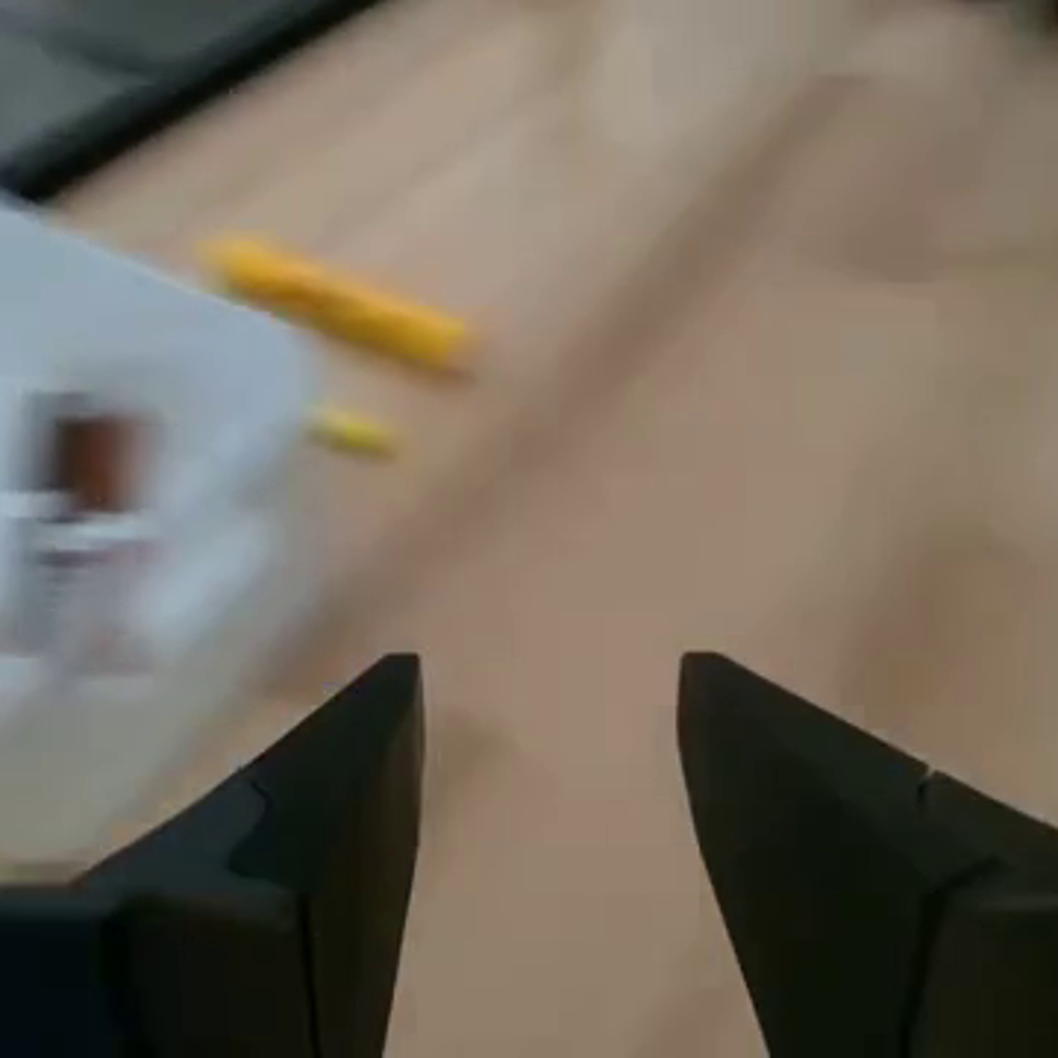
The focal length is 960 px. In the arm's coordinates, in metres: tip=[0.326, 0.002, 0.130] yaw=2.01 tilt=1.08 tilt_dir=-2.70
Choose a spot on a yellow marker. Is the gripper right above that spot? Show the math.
Yellow marker: pixel (298, 289)
Where the gripper would land: (513, 1034)
Error right in the image ≈ -0.078 m
Error up in the image ≈ 0.255 m
Image right, in the arm's axes = (cos(yaw), sin(yaw)) = (cos(2.01), sin(2.01)) = (-0.425, 0.905)
Image up, in the arm's axes = (-sin(yaw), cos(yaw)) = (-0.905, -0.425)
Move = error right · image right + error up · image up = -0.078 · (-0.425, 0.905) + 0.255 · (-0.905, -0.425) = (-0.198, -0.179) m
Goal = tip + move = (0.326, 0.002) + (-0.198, -0.179) = (0.128, -0.177) m
Length of the move = √((-0.198)² + (-0.179)²) = 0.267 m
Lined up (within 0.02 m)? 0.267 ≥ 0.02, so no
